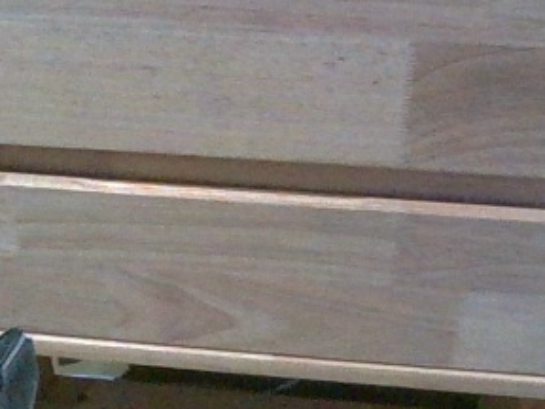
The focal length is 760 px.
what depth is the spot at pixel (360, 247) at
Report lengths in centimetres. 48.0
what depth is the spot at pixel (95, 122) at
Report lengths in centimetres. 45.4
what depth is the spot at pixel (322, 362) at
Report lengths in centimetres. 53.5
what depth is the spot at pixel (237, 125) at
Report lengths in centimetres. 44.3
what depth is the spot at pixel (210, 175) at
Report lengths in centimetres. 47.6
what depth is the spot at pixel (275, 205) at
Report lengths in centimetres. 46.9
